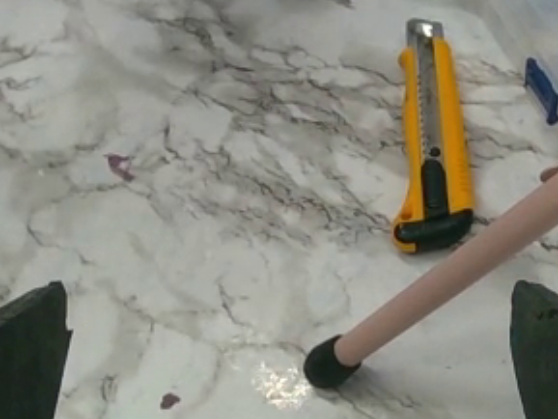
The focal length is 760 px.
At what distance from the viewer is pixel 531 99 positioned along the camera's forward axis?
0.40 m

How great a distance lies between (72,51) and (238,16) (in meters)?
0.11

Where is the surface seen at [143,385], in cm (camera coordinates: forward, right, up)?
(36.8, -6.5, -8.4)

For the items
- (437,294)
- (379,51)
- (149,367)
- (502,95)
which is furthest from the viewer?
(379,51)

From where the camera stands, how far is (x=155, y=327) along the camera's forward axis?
0.38 m

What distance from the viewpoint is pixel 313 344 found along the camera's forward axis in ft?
1.17

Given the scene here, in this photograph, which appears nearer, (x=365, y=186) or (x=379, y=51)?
(x=365, y=186)

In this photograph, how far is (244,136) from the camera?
16.99 inches

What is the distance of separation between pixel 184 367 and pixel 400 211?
0.423 ft

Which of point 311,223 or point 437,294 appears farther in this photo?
point 311,223

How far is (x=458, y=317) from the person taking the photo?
0.35 m

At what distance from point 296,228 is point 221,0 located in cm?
18.4

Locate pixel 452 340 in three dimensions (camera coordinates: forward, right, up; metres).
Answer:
(0.341, 0.079, -0.060)

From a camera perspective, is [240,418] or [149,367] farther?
[149,367]

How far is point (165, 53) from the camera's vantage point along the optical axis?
0.48m

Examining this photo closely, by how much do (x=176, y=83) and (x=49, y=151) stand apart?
8.7 cm

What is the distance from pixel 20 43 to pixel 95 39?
2.23 inches

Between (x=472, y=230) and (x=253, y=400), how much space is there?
0.433 ft

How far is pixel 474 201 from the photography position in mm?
375

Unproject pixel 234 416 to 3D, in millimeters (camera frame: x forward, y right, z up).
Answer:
(349, -20, -95)

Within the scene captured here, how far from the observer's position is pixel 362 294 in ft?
1.20

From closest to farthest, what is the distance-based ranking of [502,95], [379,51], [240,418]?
[240,418] → [502,95] → [379,51]

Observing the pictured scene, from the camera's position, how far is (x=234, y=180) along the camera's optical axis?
0.42m
